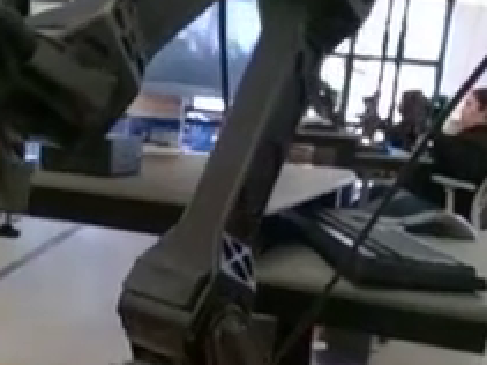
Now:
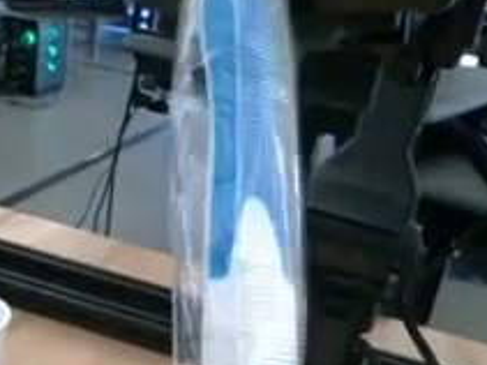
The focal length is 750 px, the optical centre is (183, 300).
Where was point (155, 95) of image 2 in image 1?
[0, 220]
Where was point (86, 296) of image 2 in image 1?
out of view
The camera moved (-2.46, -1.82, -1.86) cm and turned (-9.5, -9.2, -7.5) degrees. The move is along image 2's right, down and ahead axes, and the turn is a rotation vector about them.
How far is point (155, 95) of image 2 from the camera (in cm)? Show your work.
Same point in image 1: (0, 220)
Lens distortion: small
Without the rotation = (0, 220) rotated by (9.5, 9.2, 7.5) degrees = (140, 79)
Disparity in y = 79 − 95 = -16 px
Pixels from centre = 79 − 300 = -221 px
Depth = (focal length × move down − pixels from centre × move ahead) ÷ disparity = (750 × (-1.82) − (-221) × (-1.86)) ÷ (-16) = (-1365 − 411.06) ÷ (-16) = -1776.06 ÷ (-16) = 111.0 cm
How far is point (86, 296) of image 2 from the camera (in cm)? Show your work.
Same point in image 1: out of view, so can't triangulate
Depth by eye ≈ 60.0 cm
